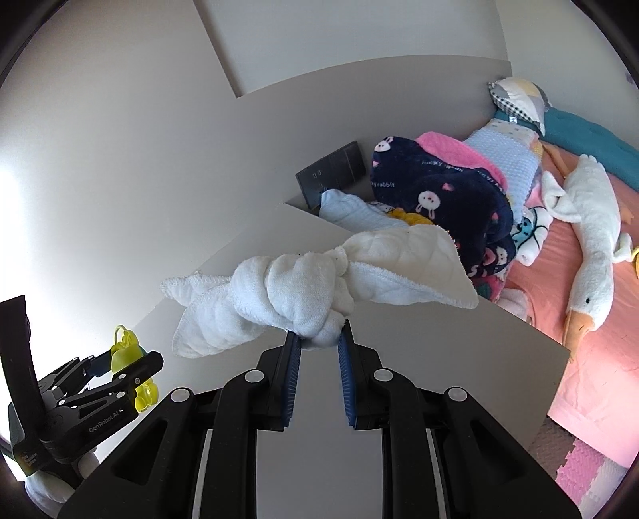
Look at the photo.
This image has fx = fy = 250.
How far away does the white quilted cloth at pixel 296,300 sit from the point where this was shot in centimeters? ~9.7 centimeters.
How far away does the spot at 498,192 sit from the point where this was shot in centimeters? ~33.0 centimeters.
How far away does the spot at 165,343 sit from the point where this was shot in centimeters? ~29.9 centimeters.
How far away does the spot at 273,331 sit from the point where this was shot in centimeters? ~26.2 centimeters.
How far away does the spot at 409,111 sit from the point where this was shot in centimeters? ~55.5 centimeters.
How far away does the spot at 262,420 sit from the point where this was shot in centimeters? ~6.2 centimeters.
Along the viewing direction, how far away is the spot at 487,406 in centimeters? ~14.3 centimeters.
